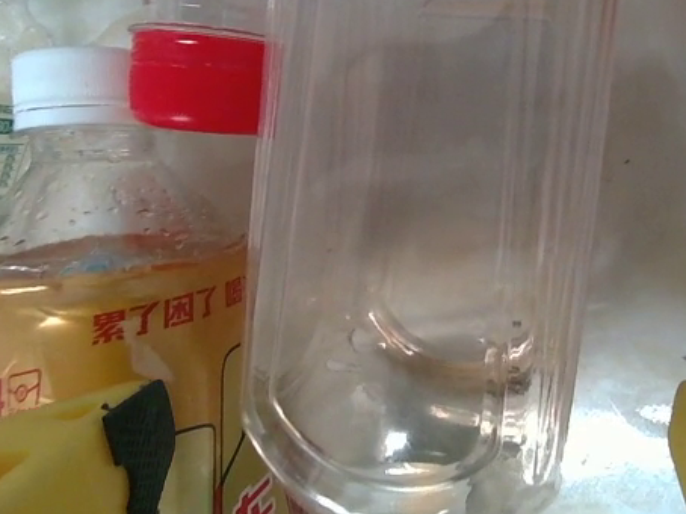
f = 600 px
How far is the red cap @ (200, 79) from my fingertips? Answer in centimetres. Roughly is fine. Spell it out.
seven centimetres
